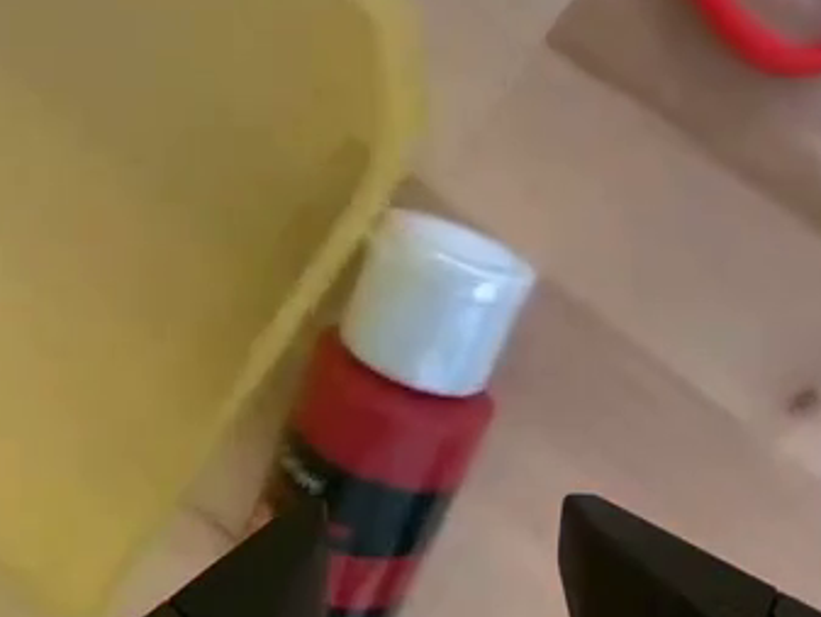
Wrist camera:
Q: To crop away whatever lies beyond the white cap @ (442, 291), on the side opposite the red scissors, which edge of the image would you trim, left or right?
A: left
Q: If columns are counted from the image's right edge, is the red paint bottle @ (393, 413)'s column number minus the red scissors's positive or negative?
A: positive
